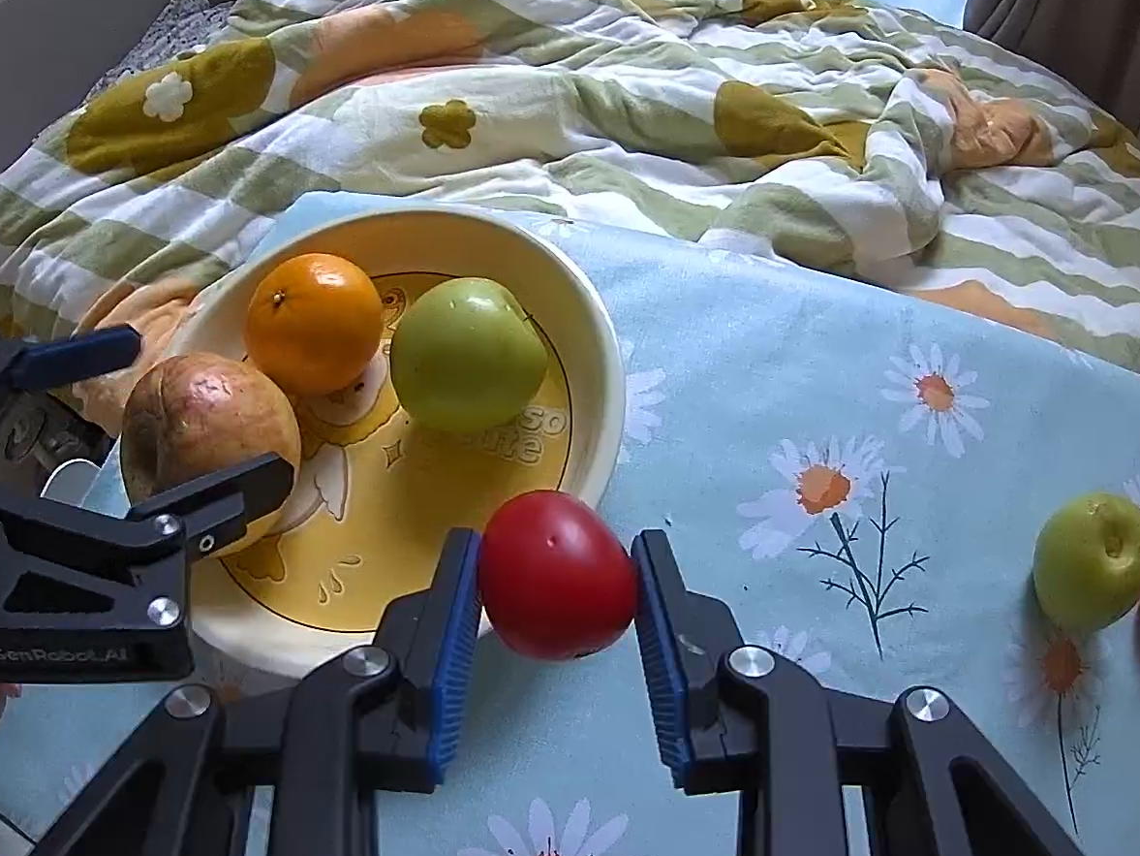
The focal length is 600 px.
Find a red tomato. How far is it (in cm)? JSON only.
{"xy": [558, 579], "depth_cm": 10.3}
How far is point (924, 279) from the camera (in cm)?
47.7
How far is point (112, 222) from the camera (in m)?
0.594
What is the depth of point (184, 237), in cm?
59.7
